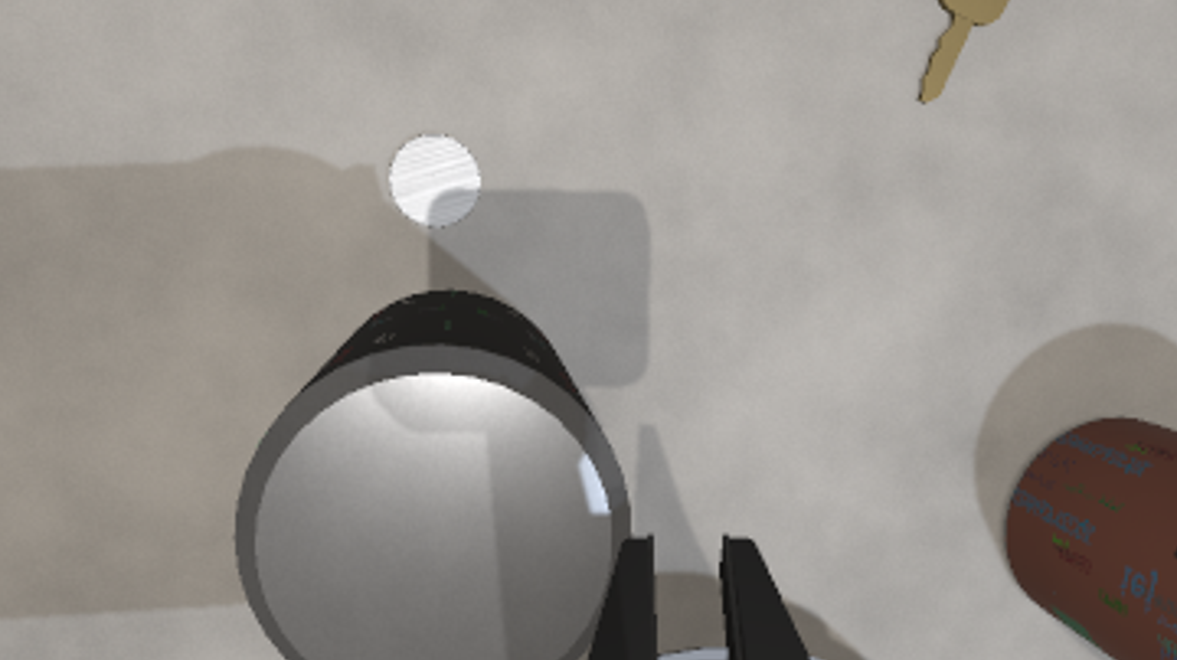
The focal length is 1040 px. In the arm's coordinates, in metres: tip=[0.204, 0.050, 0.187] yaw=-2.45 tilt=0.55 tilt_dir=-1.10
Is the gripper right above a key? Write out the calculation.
Key: at (966, 4)
Where the gripper would land: (569, 363)
Offset right in the picture ~ 0.109 m
Offset up in the picture ~ 0.097 m
Picture right, in the arm's axes = (cos(yaw), sin(yaw)) = (cos(-2.45), sin(-2.45)) = (-0.770, -0.638)
Picture up, in the arm's axes = (-sin(yaw), cos(yaw)) = (0.638, -0.770)
Move = offset right * picture right + offset up * picture up = 0.109 * (-0.770, -0.638) + 0.097 * (0.638, -0.770) = (-0.022, -0.144) m
Target = tip + move = (0.204, 0.050) + (-0.022, -0.144) = (0.182, -0.094) m
Length of the move = sqrt((-0.022)**2 + (-0.144)**2) = 0.146 m
Lined up (within 0.02 m)? 0.146 >= 0.02, so no
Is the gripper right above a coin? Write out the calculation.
Coin: at (436, 181)
Where the gripper would land: (569, 363)
Offset right in the picture ~ -0.035 m
Offset up in the picture ~ 0.050 m
Picture right, in the arm's axes = (cos(yaw), sin(yaw)) = (cos(-2.45), sin(-2.45)) = (-0.770, -0.638)
Picture up, in the arm's axes = (-sin(yaw), cos(yaw)) = (0.638, -0.770)
Move = offset right * picture right + offset up * picture up = -0.035 * (-0.770, -0.638) + 0.050 * (0.638, -0.770) = (0.059, -0.016) m
Target = tip + move = (0.204, 0.050) + (0.059, -0.016) = (0.263, 0.034) m
Length of the move = sqrt(0.059**2 + (-0.016)**2) = 0.061 m
Lined up (within 0.02 m)? 0.061 >= 0.02, so no
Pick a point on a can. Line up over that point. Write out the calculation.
Can: at (433, 514)
Where the gripper would land: (569, 363)
Offset right in the picture ~ -0.034 m
Offset up in the picture ~ -0.006 m
Picture right, in the arm's axes = (cos(yaw), sin(yaw)) = (cos(-2.45), sin(-2.45)) = (-0.770, -0.638)
Picture up, in the arm's axes = (-sin(yaw), cos(yaw)) = (0.638, -0.770)
Move = offset right * picture right + offset up * picture up = -0.034 * (-0.770, -0.638) + (-0.006) * (0.638, -0.770) = (0.022, 0.026) m
Target = tip + move = (0.204, 0.050) + (0.022, 0.026) = (0.226, 0.076) m
Length of the move = sqrt(0.022**2 + 0.026**2) = 0.034 m
Lined up already (within 0.02 m)? 0.034 >= 0.02, so no
